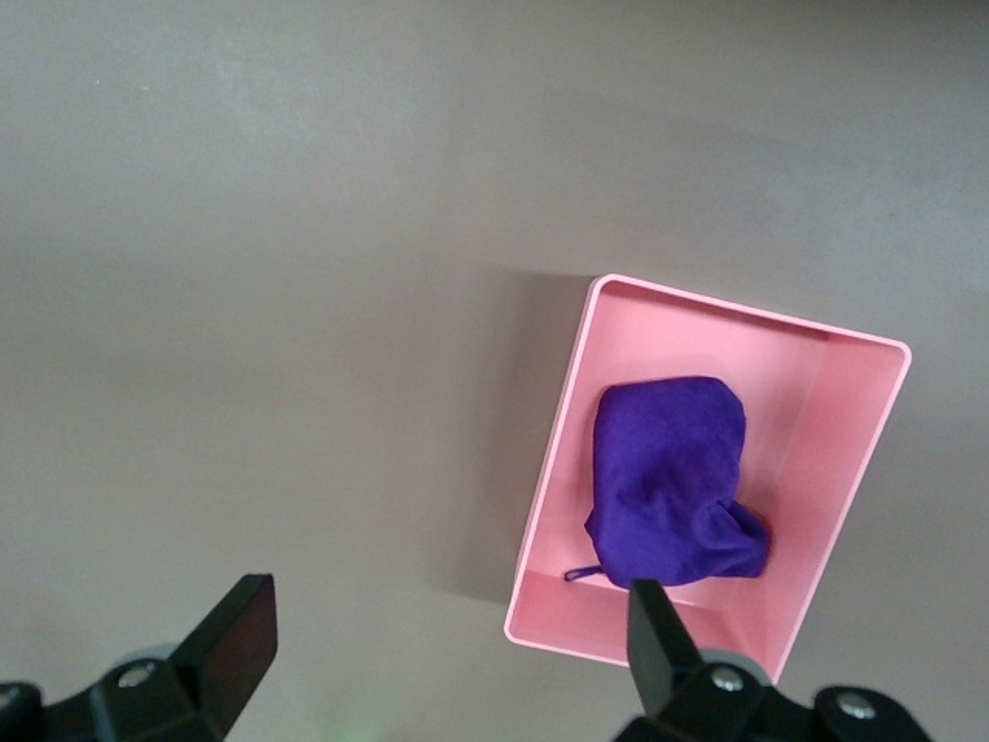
In which lateral direction, left or right, does the purple cloth located at (x=668, y=521) sit relative to the gripper?
1. left
2. right
Answer: 2
Would the hand remain short of the purple cloth located at (x=668, y=521) following a 570 mm forward move along its axis?
1. Yes
2. No
Answer: 2
